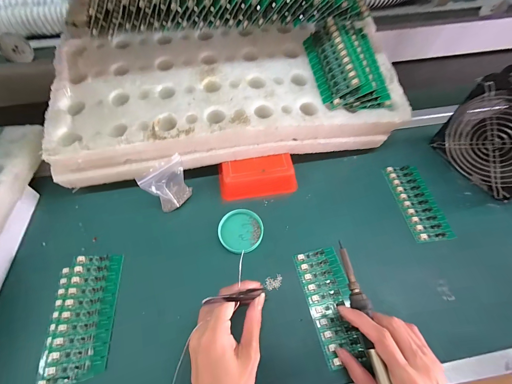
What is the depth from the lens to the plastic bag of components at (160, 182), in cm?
36.6
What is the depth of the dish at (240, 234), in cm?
36.8
